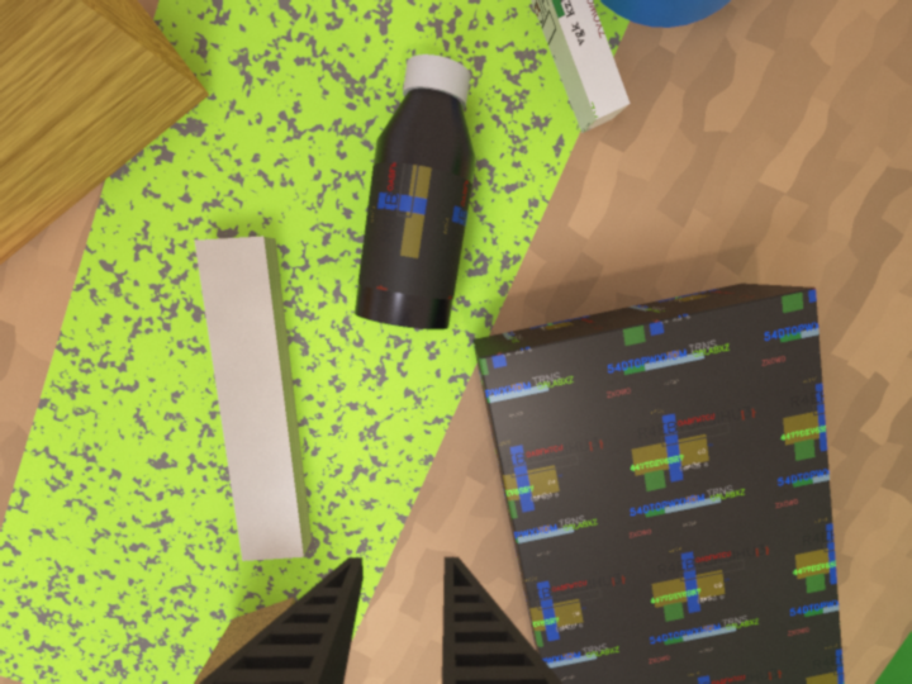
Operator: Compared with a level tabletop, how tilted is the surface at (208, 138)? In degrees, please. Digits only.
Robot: 0
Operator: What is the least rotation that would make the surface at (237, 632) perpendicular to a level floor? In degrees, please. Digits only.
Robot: 0
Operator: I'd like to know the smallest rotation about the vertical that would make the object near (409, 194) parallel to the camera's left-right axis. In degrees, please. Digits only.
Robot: 81
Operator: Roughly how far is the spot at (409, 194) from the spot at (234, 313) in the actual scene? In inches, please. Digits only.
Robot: 4.5
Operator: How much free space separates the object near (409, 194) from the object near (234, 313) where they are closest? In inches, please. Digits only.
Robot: 1.8
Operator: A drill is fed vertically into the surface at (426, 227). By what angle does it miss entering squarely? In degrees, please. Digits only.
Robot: 15
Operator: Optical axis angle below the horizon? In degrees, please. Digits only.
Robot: 80
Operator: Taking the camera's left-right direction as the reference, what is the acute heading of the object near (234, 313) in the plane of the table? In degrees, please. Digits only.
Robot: 87
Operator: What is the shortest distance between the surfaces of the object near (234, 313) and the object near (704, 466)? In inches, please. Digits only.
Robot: 4.1
